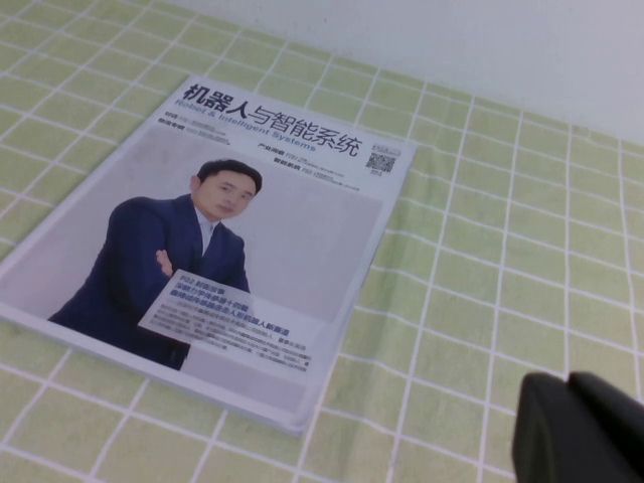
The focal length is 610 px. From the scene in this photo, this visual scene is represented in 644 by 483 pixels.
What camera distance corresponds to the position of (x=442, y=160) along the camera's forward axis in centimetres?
52.1

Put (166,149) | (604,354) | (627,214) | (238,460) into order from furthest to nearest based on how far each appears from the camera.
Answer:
1. (627,214)
2. (166,149)
3. (604,354)
4. (238,460)

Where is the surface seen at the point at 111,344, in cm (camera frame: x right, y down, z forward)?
(-12.0, 5.2, 35.1)

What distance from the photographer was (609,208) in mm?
511

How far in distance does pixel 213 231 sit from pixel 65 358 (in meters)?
0.127

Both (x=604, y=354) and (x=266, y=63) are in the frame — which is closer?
(x=604, y=354)

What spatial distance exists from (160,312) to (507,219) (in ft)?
0.906

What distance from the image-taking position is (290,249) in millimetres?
422

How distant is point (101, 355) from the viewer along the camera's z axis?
347 mm

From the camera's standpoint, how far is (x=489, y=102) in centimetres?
59.2

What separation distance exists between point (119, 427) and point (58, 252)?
129 mm

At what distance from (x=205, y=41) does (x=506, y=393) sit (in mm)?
418

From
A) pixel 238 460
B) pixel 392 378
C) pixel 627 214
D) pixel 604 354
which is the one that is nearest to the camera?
pixel 238 460

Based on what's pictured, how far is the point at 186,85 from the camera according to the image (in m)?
0.530

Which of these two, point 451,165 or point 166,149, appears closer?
point 166,149

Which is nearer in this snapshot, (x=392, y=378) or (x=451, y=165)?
(x=392, y=378)

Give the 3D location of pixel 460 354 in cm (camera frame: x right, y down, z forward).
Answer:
(8.9, 6.3, 38.7)

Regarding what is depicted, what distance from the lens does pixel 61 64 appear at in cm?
52.0

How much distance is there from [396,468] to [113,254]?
8.61 inches

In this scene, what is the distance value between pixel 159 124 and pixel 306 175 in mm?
125

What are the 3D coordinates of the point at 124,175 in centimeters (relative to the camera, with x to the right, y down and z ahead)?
(-14.2, -5.7, 44.4)

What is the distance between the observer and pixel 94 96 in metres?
0.499

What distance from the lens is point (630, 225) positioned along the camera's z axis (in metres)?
0.500
